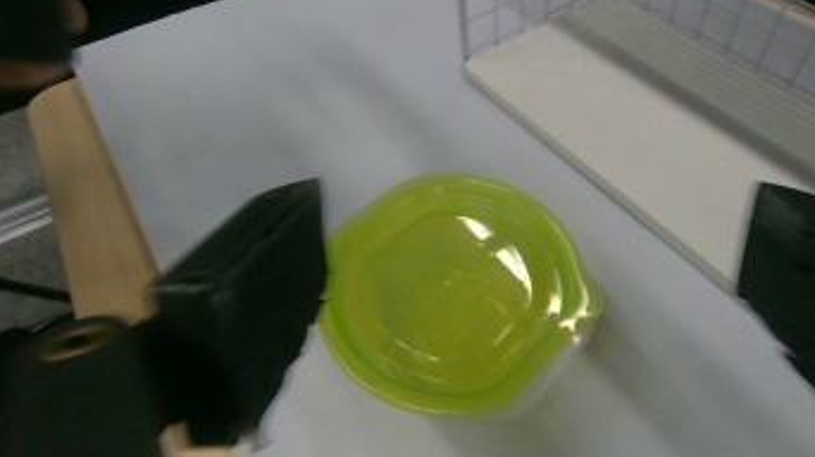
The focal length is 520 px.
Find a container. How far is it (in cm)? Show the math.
Position in the image: (453, 289)
Edges: (360, 381), (542, 206)
Span in the image = √((542 − 360)² + (381 − 206)²) = 252 px
Actual span ≈ 10.1 cm
Depth = focal length × actual span ÷ span in the image = 520 × 10.1 ÷ 252 = 20.8 cm
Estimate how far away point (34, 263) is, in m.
1.04
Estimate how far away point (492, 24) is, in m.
0.43
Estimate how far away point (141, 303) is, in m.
0.27
